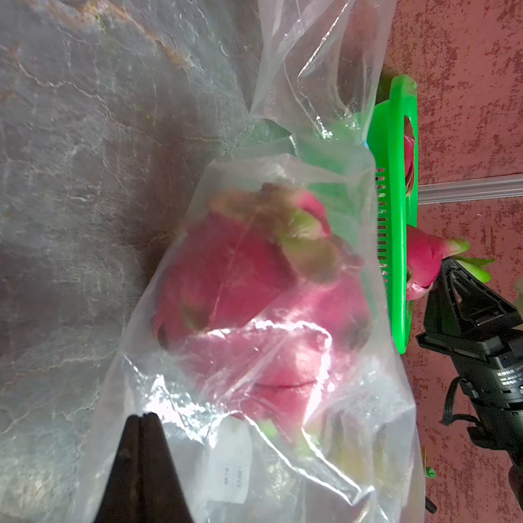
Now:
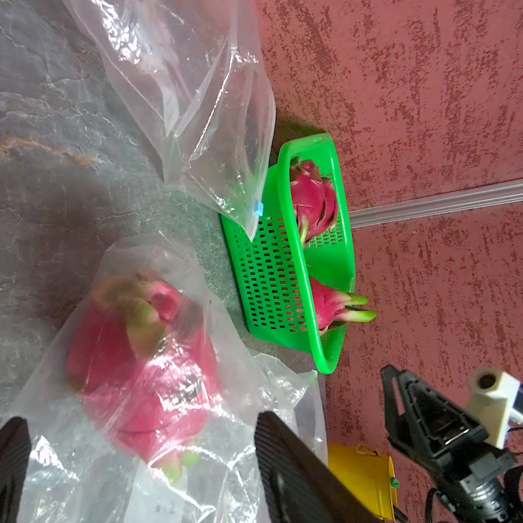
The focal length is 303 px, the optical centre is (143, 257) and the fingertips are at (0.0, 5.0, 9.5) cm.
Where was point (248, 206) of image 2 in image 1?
[355, 145]
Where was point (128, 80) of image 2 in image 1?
out of view
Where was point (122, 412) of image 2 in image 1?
[272, 358]
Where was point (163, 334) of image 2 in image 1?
[331, 254]
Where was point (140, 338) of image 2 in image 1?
[303, 257]
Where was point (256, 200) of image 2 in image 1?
[362, 140]
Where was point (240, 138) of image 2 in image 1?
[367, 54]
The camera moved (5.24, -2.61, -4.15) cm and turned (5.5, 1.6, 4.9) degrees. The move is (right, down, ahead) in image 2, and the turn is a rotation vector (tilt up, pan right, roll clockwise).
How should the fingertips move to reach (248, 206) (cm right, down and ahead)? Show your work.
Match in image 1: (355, 145)
Lens distortion: small
Corrected for the turn = (355, 145) rotated by (-5.5, -1.6, -4.9) degrees = (328, 162)
Disparity in x = 328 - 248 = 80 px
Pixels from centre = 328 - 143 = 185 px
Depth = (focal length * move right - pixels from centre * move ahead) / disparity = (303 * 5.24 - 185 * (-4.15)) / 80 = (1587.72 - (-767.75)) / 80 = 2355.47 / 80 = 29.4 cm
Right of the camera ≈ 10.2 cm
Down from the camera ≈ -4.6 cm
Offset = (right, down, depth) - fingertips = (10.2, -4.6, 29.4) - (0.0, 5.0, 9.5) = (10.2, -9.6, 19.9) cm
If I closed now, would that point be between the fingertips? no
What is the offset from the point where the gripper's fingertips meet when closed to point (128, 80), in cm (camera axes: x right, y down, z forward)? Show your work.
Match in image 1: out of view, so can't triangulate
Estimated depth ≈ 18.4 cm
Right of the camera ≈ -0.9 cm
Down from the camera ≈ -10.1 cm
Offset = (right, down, depth) - fingertips = (-0.9, -10.1, 18.4) - (0.0, 5.0, 9.5) = (-0.9, -15.1, 8.9) cm
If I closed now, would that point be between the fingertips? no
